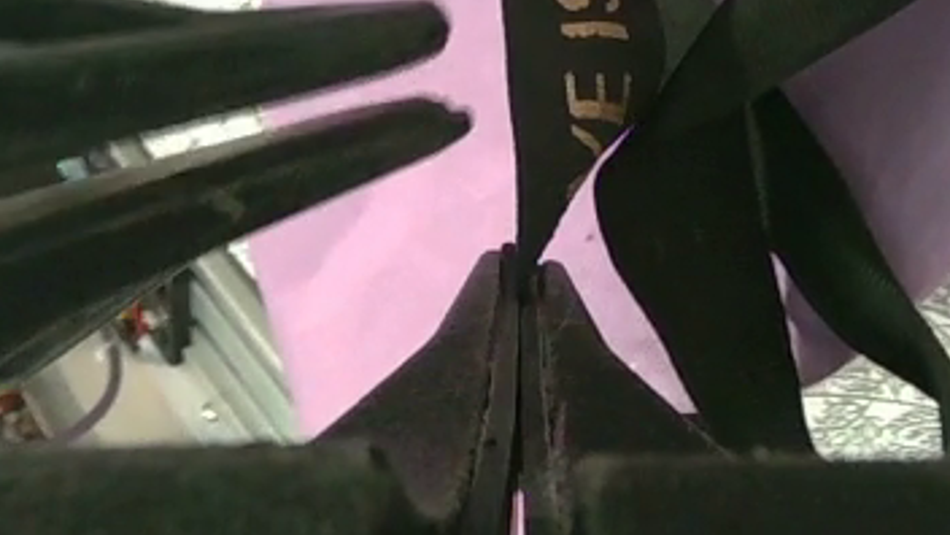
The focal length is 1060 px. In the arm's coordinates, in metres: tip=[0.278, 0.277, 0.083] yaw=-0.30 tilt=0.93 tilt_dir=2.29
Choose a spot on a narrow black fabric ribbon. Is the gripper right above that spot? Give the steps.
Narrow black fabric ribbon: pixel (713, 185)
Going straight down, the gripper lands at: (615, 236)
Error right in the image ≈ 0.008 m
Error up in the image ≈ 0.008 m
Image right, in the arm's axes = (cos(yaw), sin(yaw)) = (cos(-0.30), sin(-0.30)) = (0.955, -0.296)
Image up, in the arm's axes = (-sin(yaw), cos(yaw)) = (0.296, 0.955)
Move = error right * image right + error up * image up = 0.008 * (0.955, -0.296) + 0.008 * (0.296, 0.955) = (0.010, 0.005) m
Goal = tip + move = (0.278, 0.277) + (0.010, 0.005) = (0.288, 0.282) m
Length of the move = sqrt(0.010^2 + 0.005^2) = 0.011 m
Lined up (within 0.02 m)? 0.011 < 0.02, so yes
